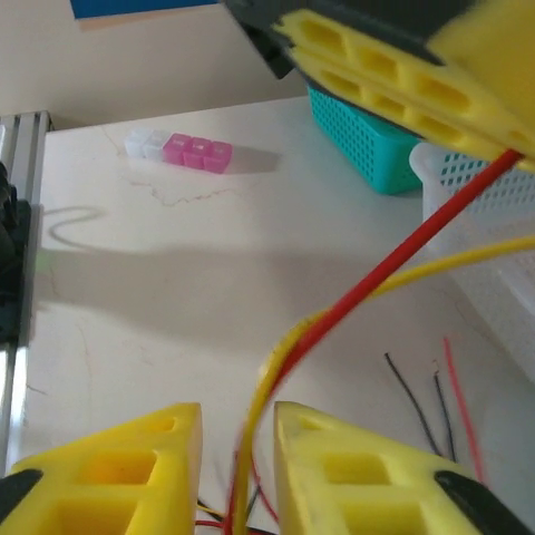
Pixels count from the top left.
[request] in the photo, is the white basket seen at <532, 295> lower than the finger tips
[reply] no
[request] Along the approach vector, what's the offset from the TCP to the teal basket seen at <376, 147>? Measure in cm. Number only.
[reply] 41.4
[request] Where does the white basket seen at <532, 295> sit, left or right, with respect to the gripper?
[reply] right
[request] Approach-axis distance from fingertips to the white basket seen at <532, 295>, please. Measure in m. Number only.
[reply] 0.196
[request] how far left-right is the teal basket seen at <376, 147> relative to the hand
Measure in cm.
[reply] right: 15.1
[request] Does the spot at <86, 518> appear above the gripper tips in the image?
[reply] no
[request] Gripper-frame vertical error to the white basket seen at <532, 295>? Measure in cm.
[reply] down: 8.2
